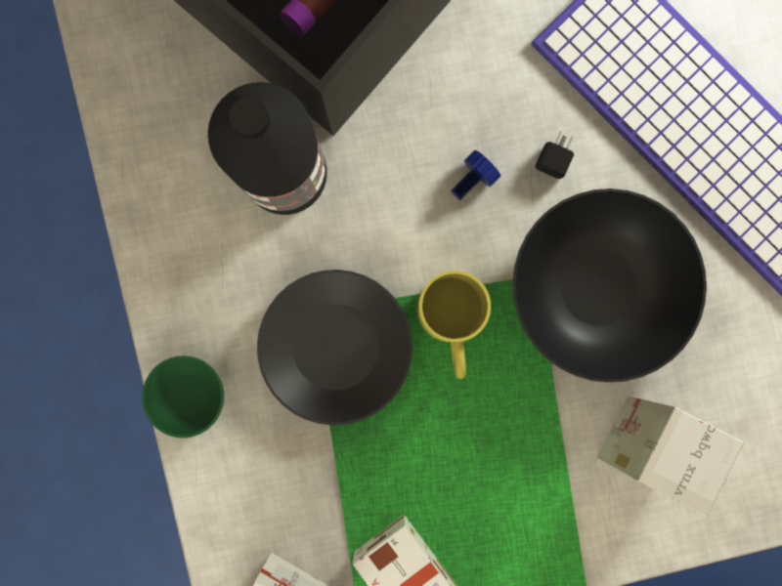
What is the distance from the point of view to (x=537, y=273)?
1.206 m

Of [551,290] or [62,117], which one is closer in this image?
[551,290]

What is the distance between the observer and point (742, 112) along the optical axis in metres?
1.217

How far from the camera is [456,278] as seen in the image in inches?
48.07

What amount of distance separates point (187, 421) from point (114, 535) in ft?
3.128

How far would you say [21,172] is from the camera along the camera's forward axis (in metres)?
2.104

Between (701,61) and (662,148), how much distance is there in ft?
0.327

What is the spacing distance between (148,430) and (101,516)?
0.171 m

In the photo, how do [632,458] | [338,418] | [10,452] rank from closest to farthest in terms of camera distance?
[632,458] < [338,418] < [10,452]

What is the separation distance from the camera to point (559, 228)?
120.1cm

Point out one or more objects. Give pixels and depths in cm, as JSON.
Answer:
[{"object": "bowl", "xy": [609, 285], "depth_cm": 122.1}, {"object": "bolt", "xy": [476, 174], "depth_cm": 120.7}]

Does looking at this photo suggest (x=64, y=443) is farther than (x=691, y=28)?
Yes

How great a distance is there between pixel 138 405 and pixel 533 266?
3.572 feet

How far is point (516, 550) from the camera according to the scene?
1.214 metres

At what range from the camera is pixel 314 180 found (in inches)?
44.15

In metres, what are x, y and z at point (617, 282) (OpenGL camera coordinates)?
(0.233, 0.011, -1.221)

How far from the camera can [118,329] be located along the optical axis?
209.3 centimetres

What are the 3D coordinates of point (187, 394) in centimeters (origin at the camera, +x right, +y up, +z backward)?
(-20.9, -10.4, -121.9)
